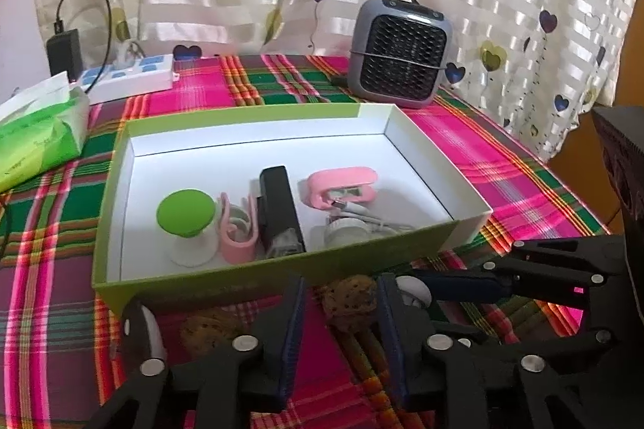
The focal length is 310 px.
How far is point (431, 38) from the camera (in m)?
0.32
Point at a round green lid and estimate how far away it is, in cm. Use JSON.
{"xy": [184, 212], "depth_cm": 15.2}
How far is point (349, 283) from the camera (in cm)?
14.6
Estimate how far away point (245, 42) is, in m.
0.43
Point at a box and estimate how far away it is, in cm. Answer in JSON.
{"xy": [212, 151], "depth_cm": 23.9}
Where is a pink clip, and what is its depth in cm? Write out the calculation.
Location: (350, 182)
Endpoints: (308, 191), (370, 184)
Size in the image = √((370 − 308)² + (191 − 184)²) = 62 px
True size ≈ 4.2 cm
Distance = focal length × true size / size in the image = 310 × 4.2 / 62 = 21.0 cm
